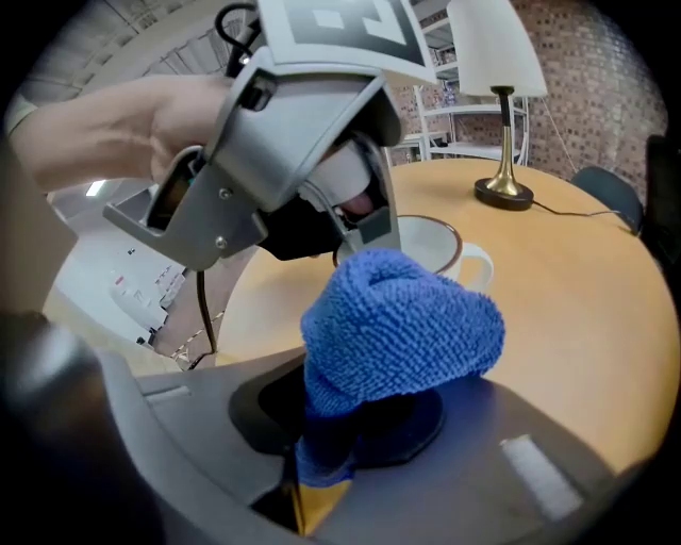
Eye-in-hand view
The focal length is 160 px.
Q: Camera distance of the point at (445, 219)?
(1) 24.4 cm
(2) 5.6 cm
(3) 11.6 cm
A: 1
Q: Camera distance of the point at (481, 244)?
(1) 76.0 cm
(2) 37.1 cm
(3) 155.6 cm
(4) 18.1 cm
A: 4
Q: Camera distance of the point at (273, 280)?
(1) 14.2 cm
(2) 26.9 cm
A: 2
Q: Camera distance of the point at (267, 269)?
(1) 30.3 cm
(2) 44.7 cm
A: 1
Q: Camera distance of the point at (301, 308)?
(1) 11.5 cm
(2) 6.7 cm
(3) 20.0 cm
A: 3
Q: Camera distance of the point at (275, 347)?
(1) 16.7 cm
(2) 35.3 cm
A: 1
